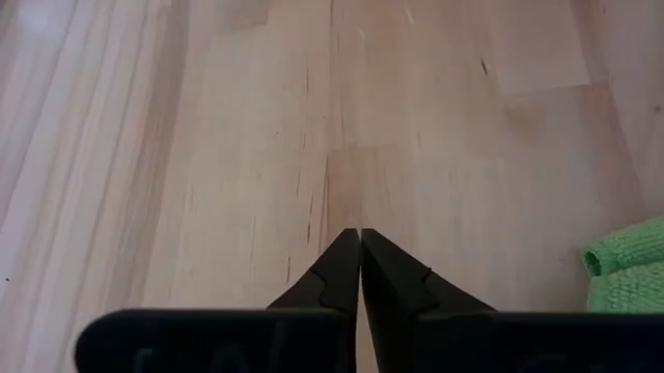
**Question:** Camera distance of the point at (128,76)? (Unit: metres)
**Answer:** 0.262

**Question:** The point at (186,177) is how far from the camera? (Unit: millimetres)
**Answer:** 212

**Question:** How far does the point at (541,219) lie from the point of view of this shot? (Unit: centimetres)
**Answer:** 14.8

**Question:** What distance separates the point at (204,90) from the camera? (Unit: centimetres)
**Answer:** 23.2

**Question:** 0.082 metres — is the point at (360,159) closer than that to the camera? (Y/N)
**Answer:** N

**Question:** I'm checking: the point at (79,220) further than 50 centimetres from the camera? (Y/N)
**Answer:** N

